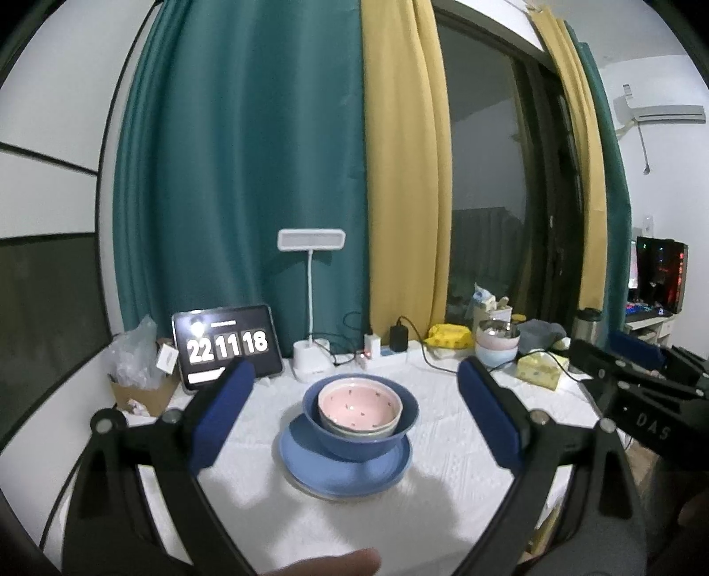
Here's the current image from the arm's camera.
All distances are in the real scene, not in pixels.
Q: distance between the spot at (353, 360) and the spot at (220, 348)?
35 cm
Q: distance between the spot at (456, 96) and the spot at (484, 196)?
58 cm
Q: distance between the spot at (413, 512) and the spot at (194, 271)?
66 cm
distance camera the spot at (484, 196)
129 cm
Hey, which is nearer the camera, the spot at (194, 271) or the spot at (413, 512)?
the spot at (413, 512)
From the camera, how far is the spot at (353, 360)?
72 cm
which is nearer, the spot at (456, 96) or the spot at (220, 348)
the spot at (220, 348)
